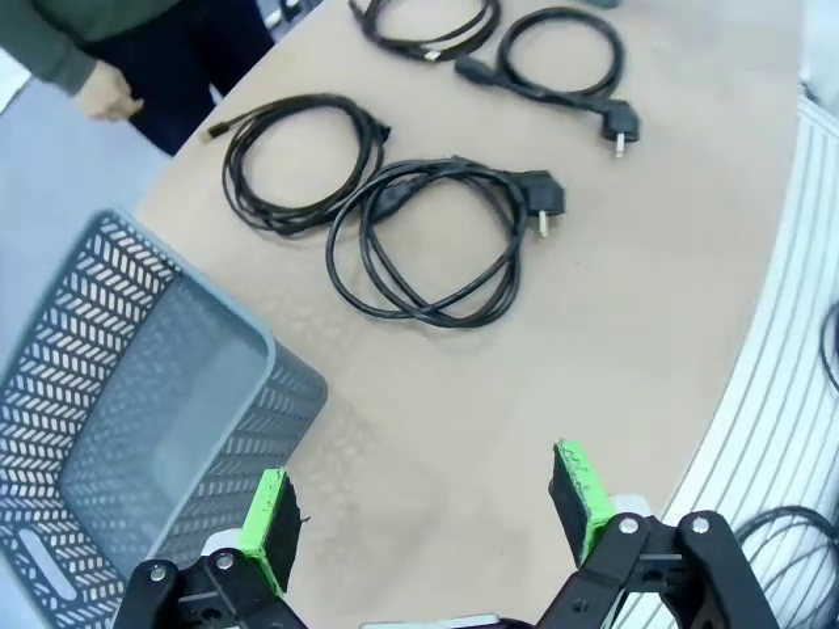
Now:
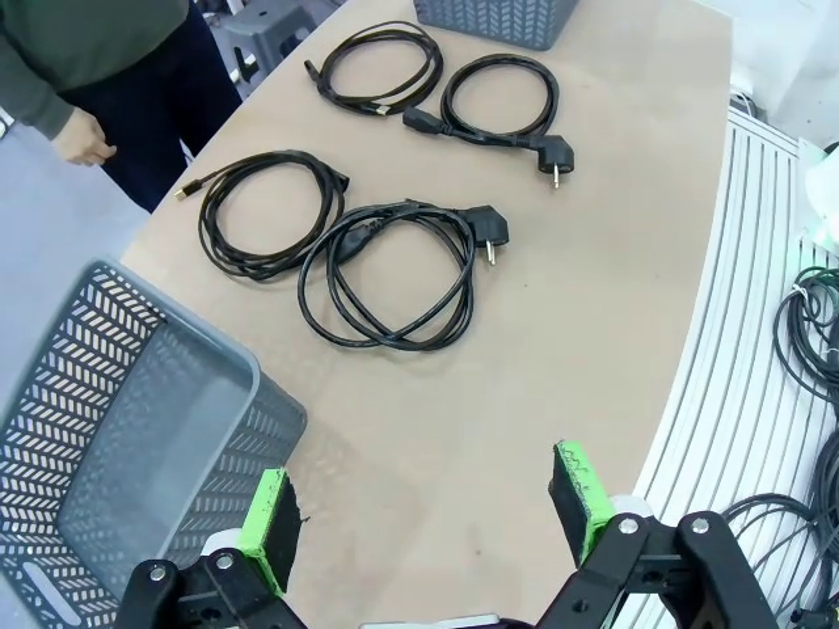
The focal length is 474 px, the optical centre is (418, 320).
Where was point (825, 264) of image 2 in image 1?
out of view
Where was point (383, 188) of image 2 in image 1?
[428, 140]
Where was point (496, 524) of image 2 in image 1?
[523, 525]
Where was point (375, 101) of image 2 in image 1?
[425, 46]
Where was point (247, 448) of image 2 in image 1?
[258, 429]
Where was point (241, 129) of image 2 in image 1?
[275, 69]
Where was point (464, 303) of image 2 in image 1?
[510, 277]
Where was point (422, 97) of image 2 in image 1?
[477, 45]
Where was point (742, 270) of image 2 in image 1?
[796, 267]
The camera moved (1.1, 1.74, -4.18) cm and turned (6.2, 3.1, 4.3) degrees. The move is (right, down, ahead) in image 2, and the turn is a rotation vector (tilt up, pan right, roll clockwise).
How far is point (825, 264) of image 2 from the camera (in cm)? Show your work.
Match in image 1: out of view, so can't triangulate
Depth by eye ≈ 54.4 cm
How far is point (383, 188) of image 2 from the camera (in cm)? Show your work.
Match in image 1: (428, 140)
Lens distortion: too large to triangulate
Depth by eye ≈ 48.3 cm
